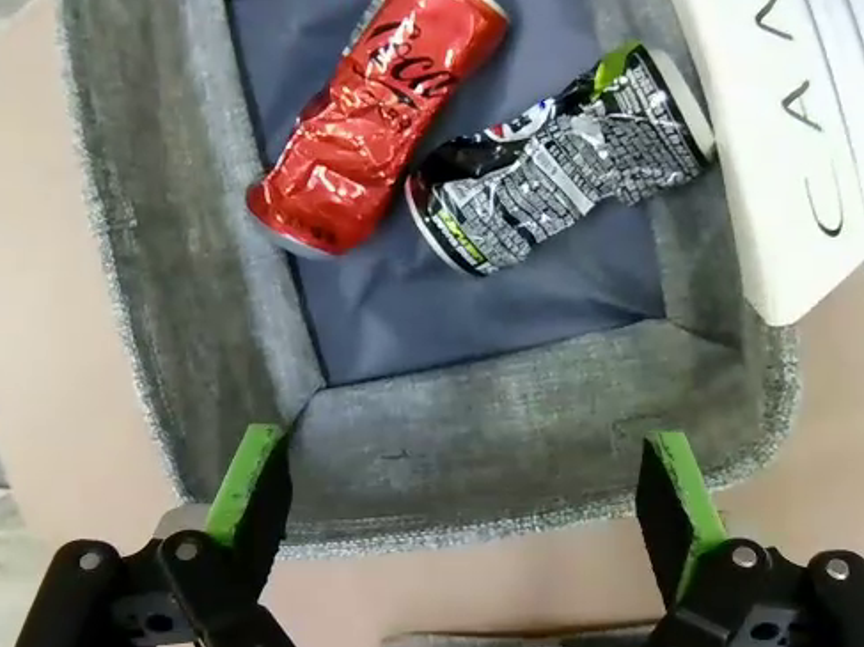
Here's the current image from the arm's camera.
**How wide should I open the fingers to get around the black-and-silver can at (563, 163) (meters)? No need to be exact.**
~0.04 m

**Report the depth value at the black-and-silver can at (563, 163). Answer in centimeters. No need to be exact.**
~22 cm

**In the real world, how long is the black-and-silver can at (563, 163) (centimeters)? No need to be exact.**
~11 cm

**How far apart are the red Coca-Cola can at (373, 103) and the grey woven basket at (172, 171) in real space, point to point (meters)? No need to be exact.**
~0.10 m

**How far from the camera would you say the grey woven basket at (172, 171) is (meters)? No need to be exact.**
~0.27 m

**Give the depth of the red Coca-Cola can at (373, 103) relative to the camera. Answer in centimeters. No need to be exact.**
~24 cm

